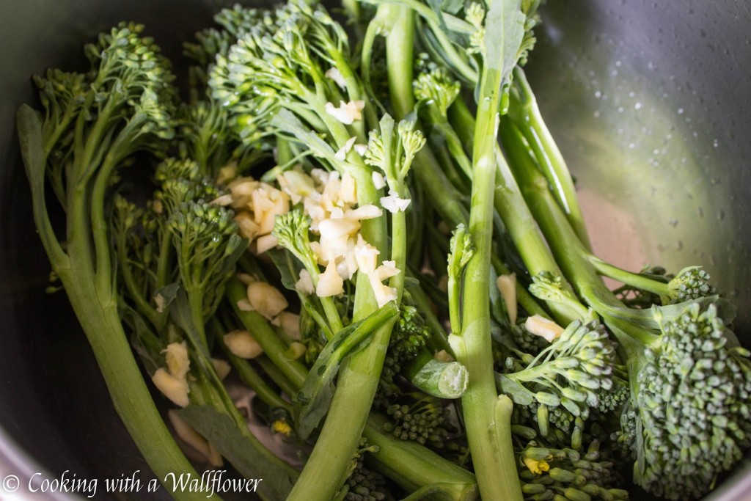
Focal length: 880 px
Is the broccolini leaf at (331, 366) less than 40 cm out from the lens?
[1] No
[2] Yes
[2] Yes

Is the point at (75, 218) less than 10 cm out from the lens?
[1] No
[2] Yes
[1] No

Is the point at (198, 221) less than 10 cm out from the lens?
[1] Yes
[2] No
[2] No

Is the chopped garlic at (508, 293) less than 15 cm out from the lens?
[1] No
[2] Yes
[1] No

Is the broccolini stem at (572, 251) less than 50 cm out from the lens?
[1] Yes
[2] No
[1] Yes

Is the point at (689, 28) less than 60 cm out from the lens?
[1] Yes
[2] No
[1] Yes

